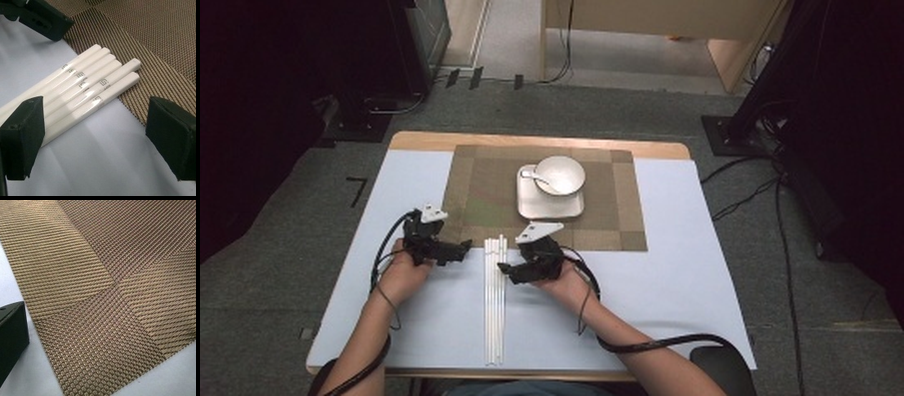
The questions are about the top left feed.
### Camera distance of the surface at (5,59) in millimeters? Digits only.
147

### Camera distance of the chopsticks at pixel (80,87) in millimeters? Digits only.
121

### Camera distance of the surface at (150,167) in millimeters? Digits only.
100

### Camera distance of the surface at (95,86) in millimeters? Digits only.
121

### Camera distance of the surface at (179,59) in millimeters? Digits only.
142

